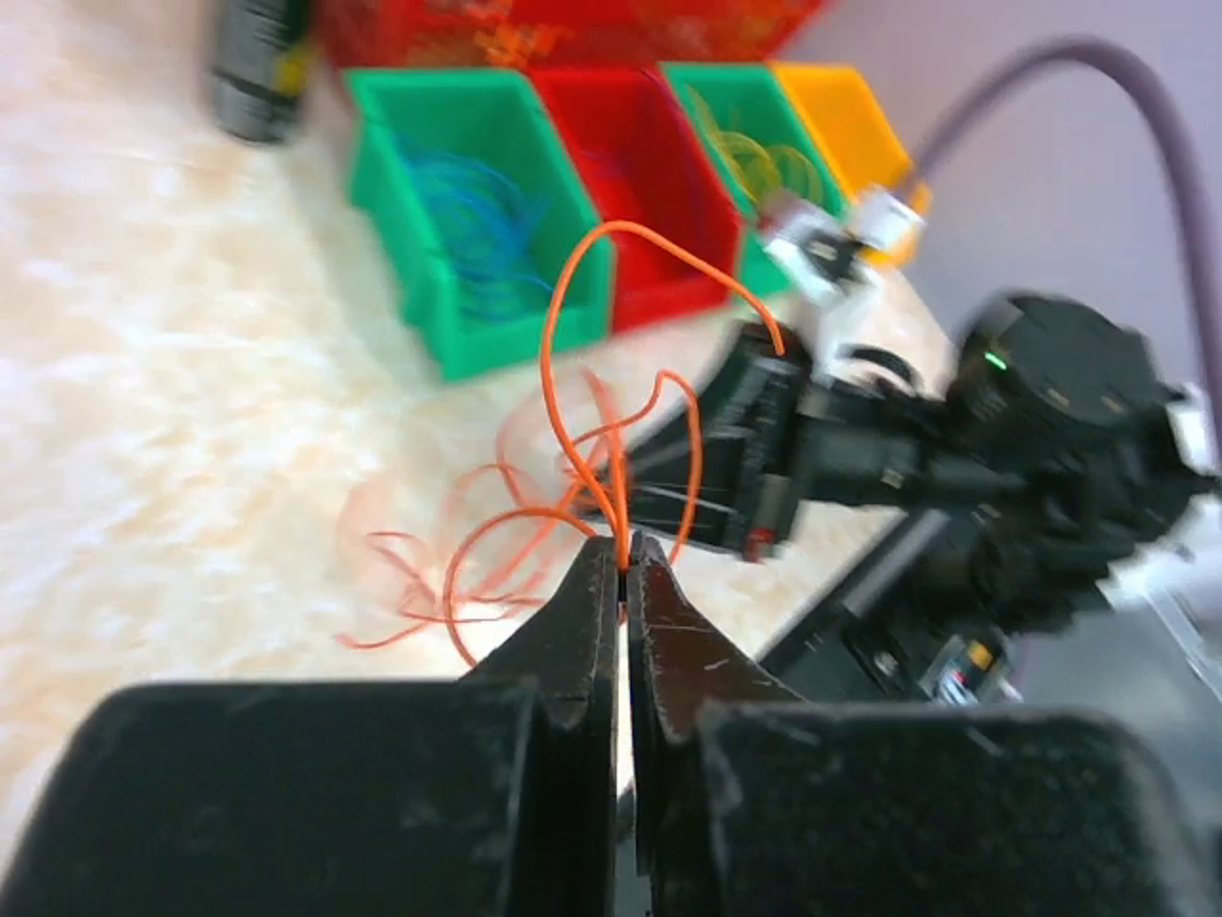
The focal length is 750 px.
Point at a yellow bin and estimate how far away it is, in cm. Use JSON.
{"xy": [833, 100], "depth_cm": 70.1}
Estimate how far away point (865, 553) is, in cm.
58.9
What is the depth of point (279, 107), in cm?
44.5
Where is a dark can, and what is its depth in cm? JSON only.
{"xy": [260, 52], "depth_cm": 40.7}
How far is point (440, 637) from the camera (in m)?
0.420
